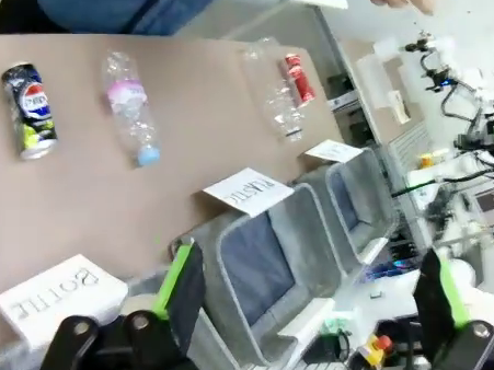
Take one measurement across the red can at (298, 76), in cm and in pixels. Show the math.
Actual span ≈ 12.8 cm
Opposite edges: (289, 54), (308, 101)
Span in the image = √((308 - 289)² + (101 - 54)²) = 51 px
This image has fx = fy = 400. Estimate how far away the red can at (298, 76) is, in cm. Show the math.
Distance = focal length · actual span / span in the image = 400 · 12.8 / 51 = 100.4 cm
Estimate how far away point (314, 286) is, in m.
0.759
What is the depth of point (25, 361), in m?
0.325
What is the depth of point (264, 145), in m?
0.836
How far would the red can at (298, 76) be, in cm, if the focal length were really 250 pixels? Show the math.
Distance = focal length · actual span / span in the image = 250 · 12.8 / 51 = 62.7 cm
